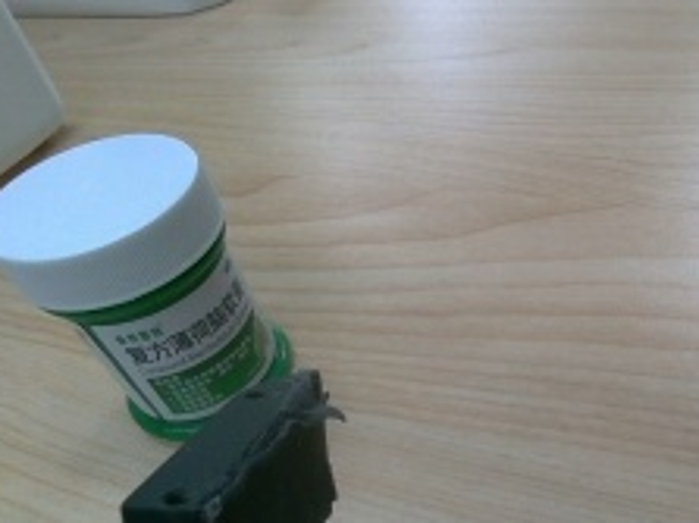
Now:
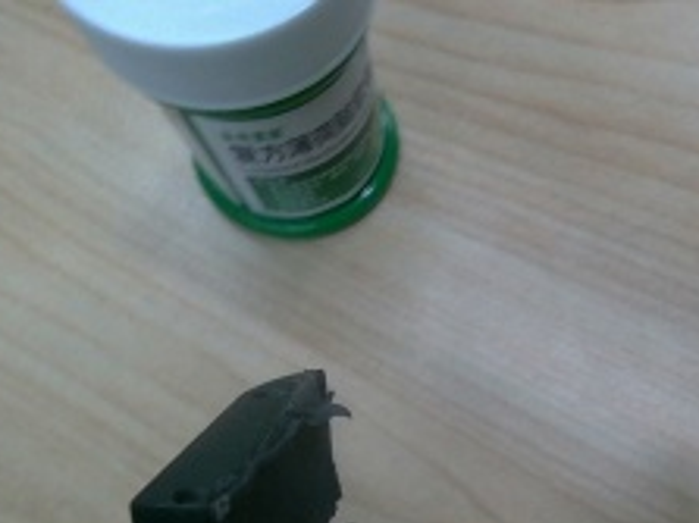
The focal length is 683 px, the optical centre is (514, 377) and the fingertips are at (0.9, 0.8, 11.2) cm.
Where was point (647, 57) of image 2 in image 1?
[489, 263]
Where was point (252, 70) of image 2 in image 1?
[129, 263]
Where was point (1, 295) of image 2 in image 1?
out of view
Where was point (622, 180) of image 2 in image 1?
[476, 345]
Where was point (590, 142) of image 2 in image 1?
[447, 325]
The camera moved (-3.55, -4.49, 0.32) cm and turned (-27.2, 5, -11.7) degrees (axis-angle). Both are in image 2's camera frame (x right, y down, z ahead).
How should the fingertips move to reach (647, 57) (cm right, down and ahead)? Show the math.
Match in image 1: (489, 263)
Lens distortion: small
With the camera's turn undone = (489, 263) rotated by (27.2, -5, 11.7) degrees = (484, -142)
Parallax in y = -142 - 57 = -199 px
Pixels from centre = -142 - 377 = -519 px
Depth = (focal length * move down - pixels from centre * move ahead) / parallax = (683 * (-4.49) - (-519) * 0.32) / (-199) = (-3066.67 - (-166.08)) / (-199) = -2900.59 / (-199) = 14.6 cm
Right of the camera = (x - centre x) * depth / focal length = (647 - 514) * 14.6 / 683 = 2.8 cm
Down from the camera = (y - centre y) * depth / focal length = (57 - 377) * 14.6 / 683 = -6.8 cm
From the fingertips = (right, down, depth) - fingertips = (2.8, -6.8, 14.6) - (0.9, 0.8, 11.2) = (1.9, -7.6, 3.4) cm
Is that point where the fingertips would close? no
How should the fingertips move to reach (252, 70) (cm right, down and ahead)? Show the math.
Match in image 1: (129, 263)
Lens distortion: small
With the camera's turn undone = (129, 263) rotated by (27.2, -5, 11.7) degrees = (5, -276)
Parallax in y = -276 - 70 = -346 px
Pixels from centre = -276 - 377 = -653 px
Depth = (focal length * move down - pixels from centre * move ahead) / parallax = (683 * (-4.49) - (-653) * 0.32) / (-346) = (-3066.67 - (-208.96)) / (-346) = -2857.71 / (-346) = 8.3 cm
Right of the camera = (x - centre x) * depth / focal length = (252 - 514) * 8.3 / 683 = -3.2 cm
Down from the camera = (y - centre y) * depth / focal length = (70 - 377) * 8.3 / 683 = -3.7 cm
From the fingertips = (right, down, depth) - fingertips = (-3.2, -3.7, 8.3) - (0.9, 0.8, 11.2) = (-4.1, -4.5, -2.9) cm
Is that point where the fingertips would close? no
